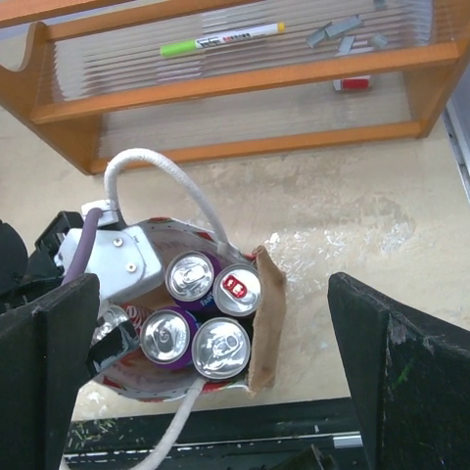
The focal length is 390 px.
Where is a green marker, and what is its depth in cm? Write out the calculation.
Location: (219, 37)
Edge pixels: (159, 52), (284, 25)
Apparent size = sqrt((284 - 159)^2 + (52 - 25)^2) = 128 px
Physical size: about 14.2 cm
Distance from the camera = focal length * physical size / apparent size = 390 * 14.2 / 128 = 43.3 cm
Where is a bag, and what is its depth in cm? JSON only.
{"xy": [268, 313], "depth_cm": 37.4}
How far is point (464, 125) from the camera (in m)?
0.537
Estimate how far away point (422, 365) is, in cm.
8.2
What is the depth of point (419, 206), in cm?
48.7
